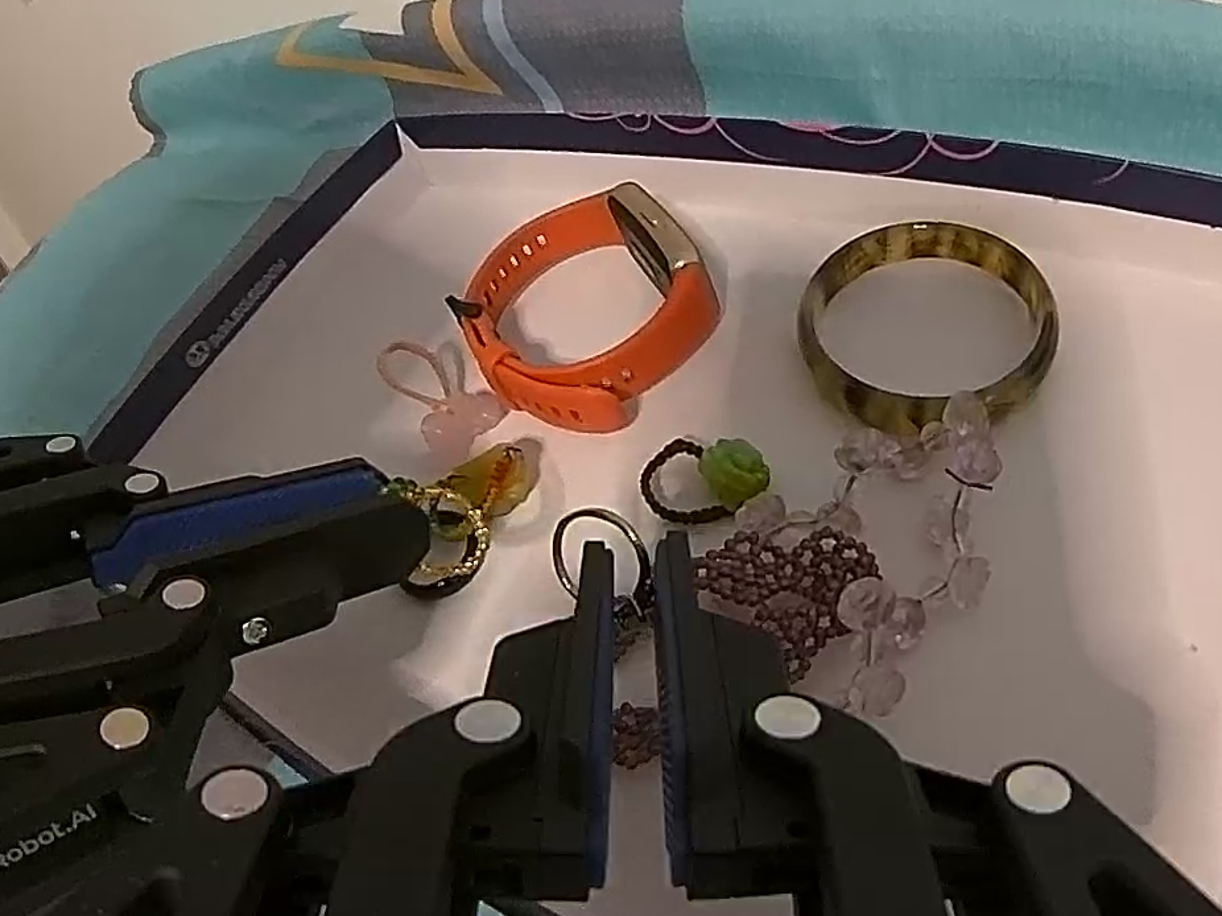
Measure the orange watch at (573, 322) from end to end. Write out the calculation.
True size ≈ 6.0 cm
Opposite edges: (499, 397), (674, 222)
Size in pixels = √((674 − 499)² + (397 − 222)²) = 247 px
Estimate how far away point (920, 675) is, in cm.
13.1
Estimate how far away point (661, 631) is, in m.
0.096
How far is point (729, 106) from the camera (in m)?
0.280
